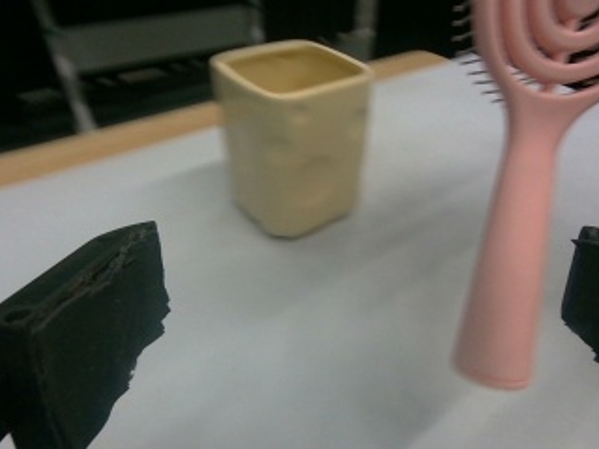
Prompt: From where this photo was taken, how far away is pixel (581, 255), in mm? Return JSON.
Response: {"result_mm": 79}

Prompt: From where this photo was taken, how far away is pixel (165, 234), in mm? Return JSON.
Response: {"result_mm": 304}

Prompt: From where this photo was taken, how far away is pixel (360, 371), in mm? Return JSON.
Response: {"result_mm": 220}

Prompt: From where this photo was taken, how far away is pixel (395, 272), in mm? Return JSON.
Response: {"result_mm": 274}

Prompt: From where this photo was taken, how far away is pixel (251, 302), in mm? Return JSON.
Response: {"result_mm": 257}

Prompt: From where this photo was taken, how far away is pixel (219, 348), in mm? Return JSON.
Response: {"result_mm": 232}

